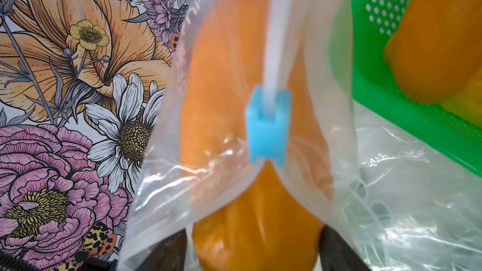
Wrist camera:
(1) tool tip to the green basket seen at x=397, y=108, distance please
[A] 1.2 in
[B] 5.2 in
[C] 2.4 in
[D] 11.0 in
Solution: B
